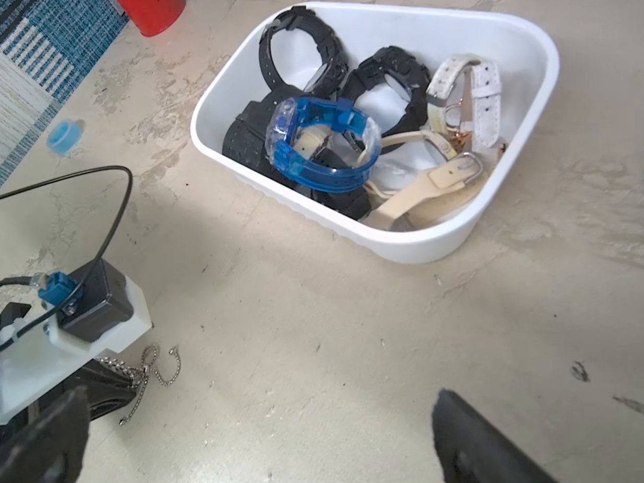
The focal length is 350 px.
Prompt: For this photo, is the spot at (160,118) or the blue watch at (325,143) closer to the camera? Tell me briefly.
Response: The blue watch at (325,143) is closer to the camera.

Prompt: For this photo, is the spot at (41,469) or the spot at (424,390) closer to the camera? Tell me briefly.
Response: The spot at (41,469) is closer to the camera.

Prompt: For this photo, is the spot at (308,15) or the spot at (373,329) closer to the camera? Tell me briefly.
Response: The spot at (373,329) is closer to the camera.

